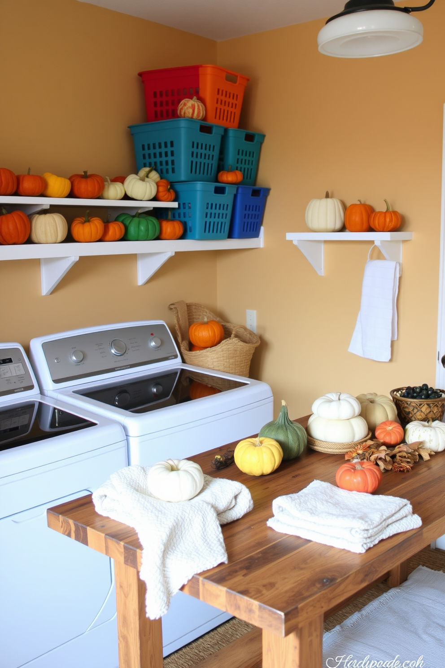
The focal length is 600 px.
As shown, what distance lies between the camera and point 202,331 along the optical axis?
9.29 ft

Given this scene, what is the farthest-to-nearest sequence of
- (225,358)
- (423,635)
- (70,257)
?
1. (225,358)
2. (70,257)
3. (423,635)

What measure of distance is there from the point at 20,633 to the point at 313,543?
1.08 metres

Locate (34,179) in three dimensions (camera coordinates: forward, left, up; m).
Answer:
(2.15, 0.67, 0.55)

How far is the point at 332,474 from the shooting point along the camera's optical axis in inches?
59.2

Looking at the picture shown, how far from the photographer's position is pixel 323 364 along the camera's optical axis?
117 inches

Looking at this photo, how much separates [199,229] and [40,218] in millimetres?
775

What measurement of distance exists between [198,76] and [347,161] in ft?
2.51

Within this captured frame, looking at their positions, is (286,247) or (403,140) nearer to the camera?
(403,140)

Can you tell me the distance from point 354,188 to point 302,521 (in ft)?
6.18

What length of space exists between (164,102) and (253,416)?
57.7 inches

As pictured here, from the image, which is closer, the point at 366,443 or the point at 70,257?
the point at 366,443

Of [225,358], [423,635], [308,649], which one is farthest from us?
[225,358]

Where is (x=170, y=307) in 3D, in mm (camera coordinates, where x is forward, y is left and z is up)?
(3000, 262, 131)

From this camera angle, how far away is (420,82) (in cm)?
246

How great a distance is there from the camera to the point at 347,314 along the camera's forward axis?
2.84 meters

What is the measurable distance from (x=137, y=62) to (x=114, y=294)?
42.4 inches

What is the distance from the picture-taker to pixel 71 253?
7.56 feet

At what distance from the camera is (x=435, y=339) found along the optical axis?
2.56 m

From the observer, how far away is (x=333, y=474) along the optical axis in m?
1.51

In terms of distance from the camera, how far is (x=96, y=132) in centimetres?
266

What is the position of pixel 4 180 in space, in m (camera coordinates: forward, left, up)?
(2.07, 0.75, 0.53)

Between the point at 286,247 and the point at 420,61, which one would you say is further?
the point at 286,247
